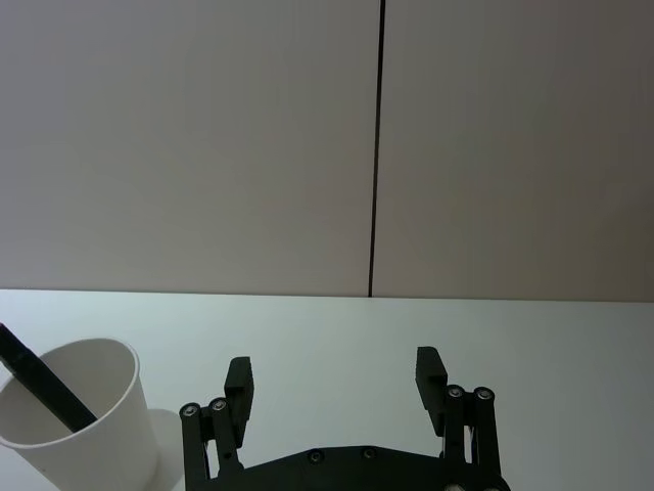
[INFO] sensor-to-surface at (x=282, y=165) distance (centimetres): 49.3
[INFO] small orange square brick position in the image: No small orange square brick in view
[INFO] cup in frame: YES
[INFO] farther one between the surface at (x=37, y=319) and the surface at (x=180, y=23): surface at (x=37, y=319)
